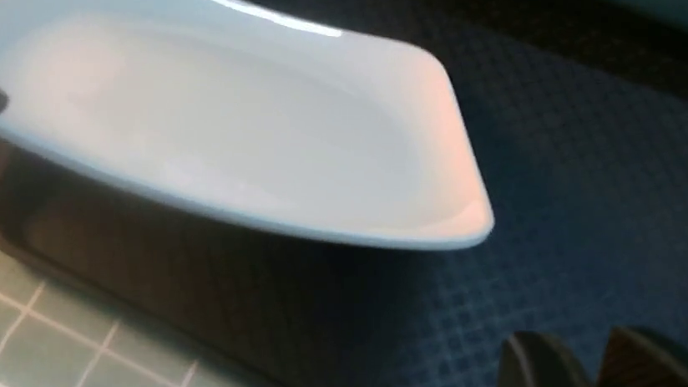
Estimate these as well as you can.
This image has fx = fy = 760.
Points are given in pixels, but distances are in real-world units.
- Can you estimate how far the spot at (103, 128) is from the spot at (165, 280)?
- 14.0 cm
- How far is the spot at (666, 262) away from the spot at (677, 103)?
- 10.4 cm
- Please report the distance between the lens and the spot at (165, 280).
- 40.1 cm
